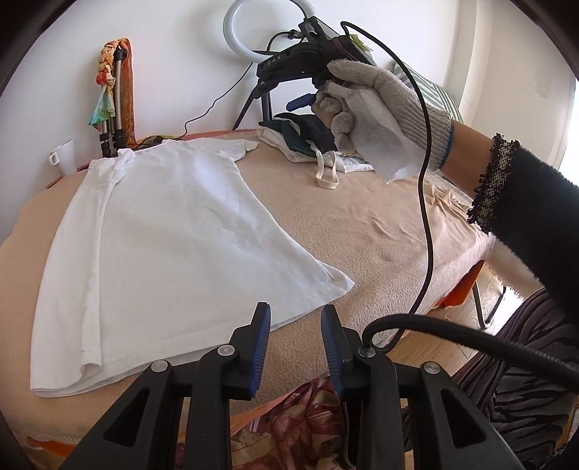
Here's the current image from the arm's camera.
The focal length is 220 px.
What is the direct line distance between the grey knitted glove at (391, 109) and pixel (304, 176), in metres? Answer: Between the grey knitted glove at (391, 109) and pixel (304, 176), the distance is 0.214 m.
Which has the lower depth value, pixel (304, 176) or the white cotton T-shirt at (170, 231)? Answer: Between pixel (304, 176) and the white cotton T-shirt at (170, 231), the one more in the foreground is the white cotton T-shirt at (170, 231).
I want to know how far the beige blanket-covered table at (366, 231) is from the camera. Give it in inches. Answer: Along the camera's viewing axis, the beige blanket-covered table at (366, 231) is 10.7 in out.
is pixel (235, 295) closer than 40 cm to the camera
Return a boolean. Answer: True
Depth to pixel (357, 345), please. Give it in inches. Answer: Measured from the camera, pixel (357, 345) is 3.2 in away.
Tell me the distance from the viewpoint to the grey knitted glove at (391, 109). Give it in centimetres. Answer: The grey knitted glove at (391, 109) is at a depth of 16.2 cm.
